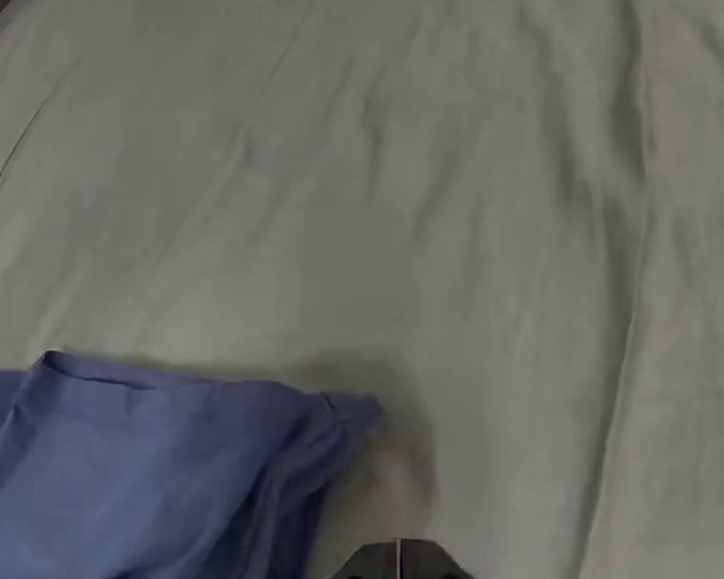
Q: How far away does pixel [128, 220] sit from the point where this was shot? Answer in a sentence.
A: I'd estimate 29.5 centimeters.
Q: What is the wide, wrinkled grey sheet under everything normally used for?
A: A sheet like that is normally used to cover a bed or another surface.
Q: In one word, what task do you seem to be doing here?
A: Folding
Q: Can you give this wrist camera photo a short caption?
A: Folded fabric on a wrinkled sheet
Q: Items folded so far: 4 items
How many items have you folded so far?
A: I have folded 4 items so far.
